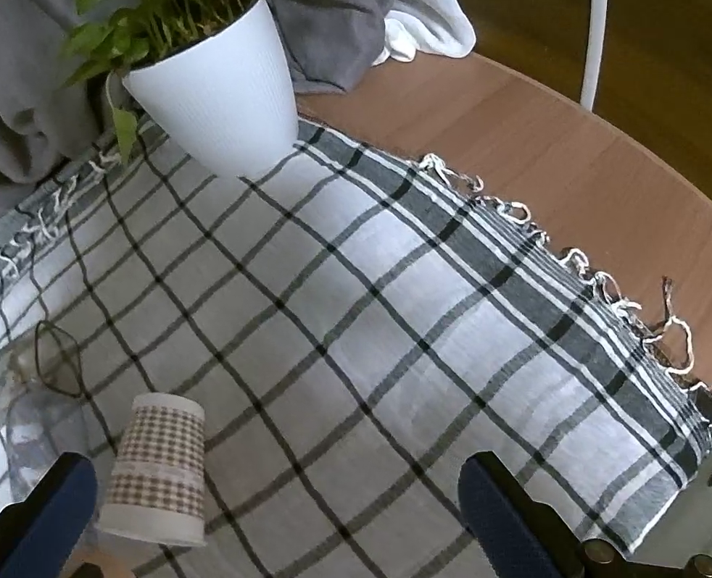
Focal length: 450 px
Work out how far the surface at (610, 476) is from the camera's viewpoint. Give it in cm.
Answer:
~23.0 cm.
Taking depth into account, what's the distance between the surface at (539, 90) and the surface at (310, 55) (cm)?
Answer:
~24.3 cm.
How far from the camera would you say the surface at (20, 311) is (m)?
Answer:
~0.391 m.
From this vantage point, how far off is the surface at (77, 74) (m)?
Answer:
~0.260 m.
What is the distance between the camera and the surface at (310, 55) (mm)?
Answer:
~433 mm.
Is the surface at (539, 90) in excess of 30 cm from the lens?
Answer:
Yes.
